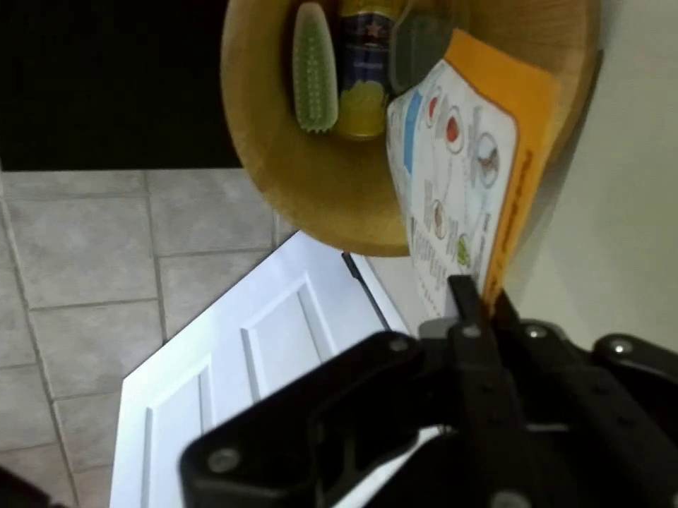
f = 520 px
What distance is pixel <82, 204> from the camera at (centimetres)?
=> About 129.8 cm.
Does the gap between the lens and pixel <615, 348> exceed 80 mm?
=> Yes.
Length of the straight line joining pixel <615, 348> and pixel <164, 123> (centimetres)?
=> About 48.2 cm.
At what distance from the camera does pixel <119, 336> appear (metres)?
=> About 1.515 m.
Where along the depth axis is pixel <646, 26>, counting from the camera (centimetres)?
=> About 38.9 cm.
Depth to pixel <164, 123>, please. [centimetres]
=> About 51.1 cm.
